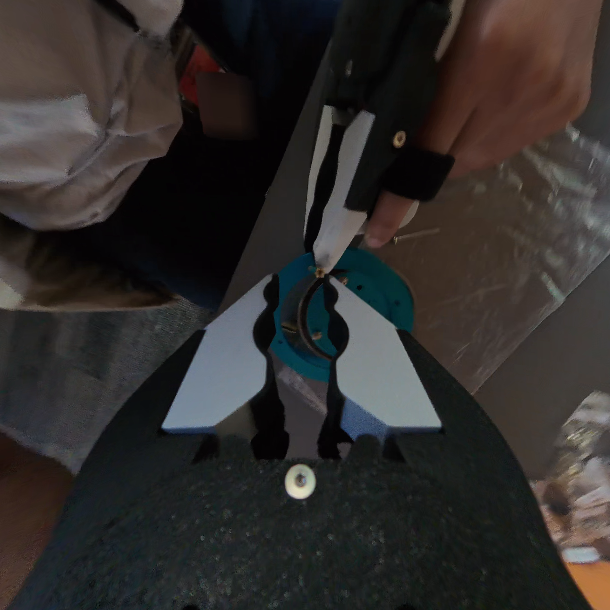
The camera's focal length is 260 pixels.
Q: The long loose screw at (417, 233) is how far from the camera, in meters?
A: 0.211 meters
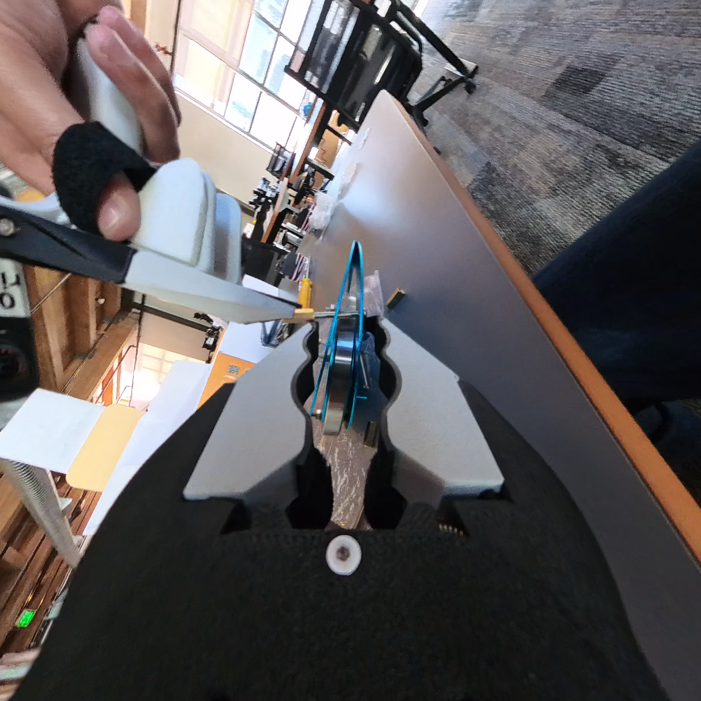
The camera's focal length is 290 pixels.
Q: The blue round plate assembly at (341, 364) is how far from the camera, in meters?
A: 0.128 meters
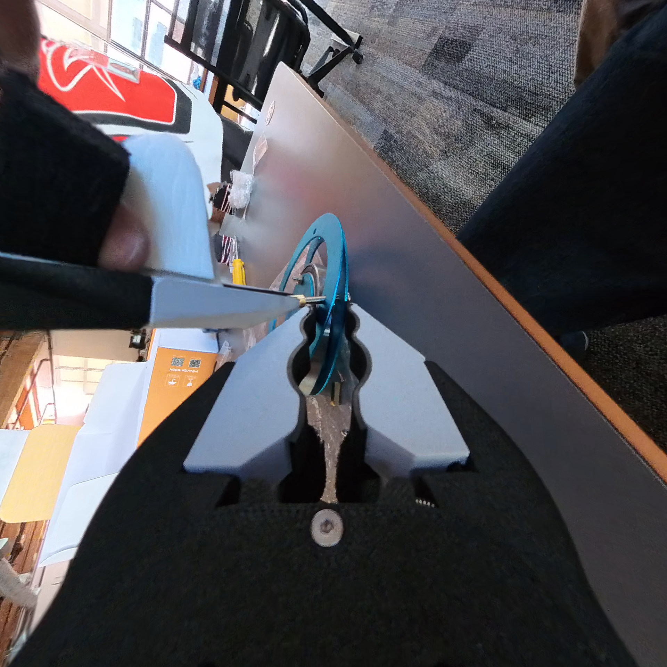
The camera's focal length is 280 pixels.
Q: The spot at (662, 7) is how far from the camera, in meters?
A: 0.220 meters
